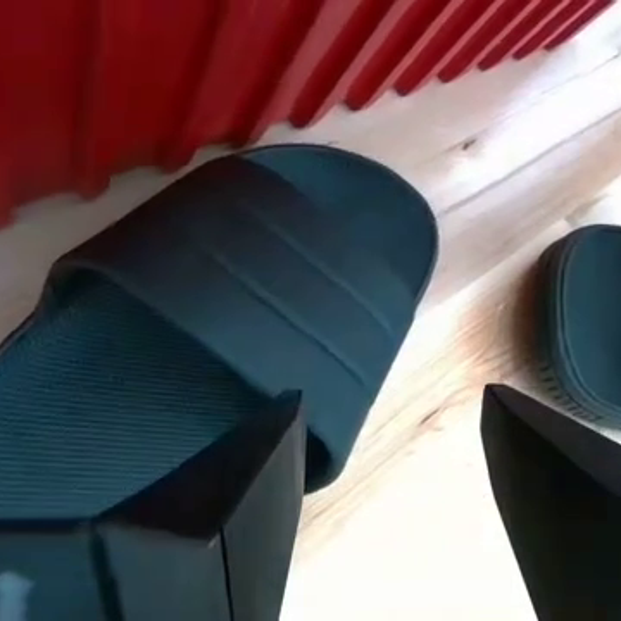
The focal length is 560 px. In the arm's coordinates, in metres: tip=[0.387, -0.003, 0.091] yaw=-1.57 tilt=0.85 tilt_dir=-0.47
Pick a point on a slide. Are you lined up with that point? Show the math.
Slide: pixel (207, 328)
Where the gripper would land if it went straight down: (247, 468)
Gap right in the image ≈ -0.029 m
Gap up in the image ≈ 0.029 m
Image right, in the arm's axes = (cos(yaw), sin(yaw)) = (cos(-1.57), sin(-1.57)) = (0.001, -1.000)
Image up, in the arm's axes = (-sin(yaw), cos(yaw)) = (1.000, 0.001)
Move = gap right × image right + gap up × image up = -0.029 × (0.001, -1.000) + 0.029 × (1.000, 0.001) = (0.029, 0.029) m
Target = tip + move = (0.387, -0.003) + (0.029, 0.029) = (0.416, 0.026) m
Distance to move = √(0.029² + 0.029²) = 0.041 m
Lined up (within 0.02 m)? 0.041 ≥ 0.02, so no
